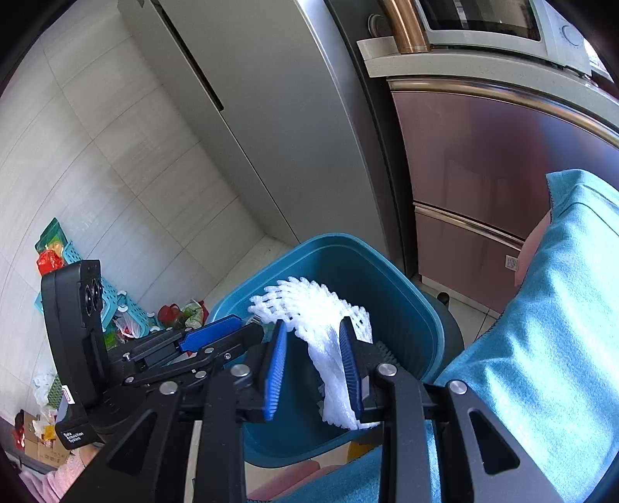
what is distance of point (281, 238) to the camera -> Estimated at 128.1 cm.
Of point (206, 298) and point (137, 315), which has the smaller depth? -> Point (137, 315) is nearer the lens.
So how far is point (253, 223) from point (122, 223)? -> Around 77.3 cm, point to point.
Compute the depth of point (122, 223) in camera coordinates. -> Somewhere near 88.6 cm.
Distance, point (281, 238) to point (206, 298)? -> About 59.6 cm.
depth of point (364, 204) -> Roughly 57.2 cm.
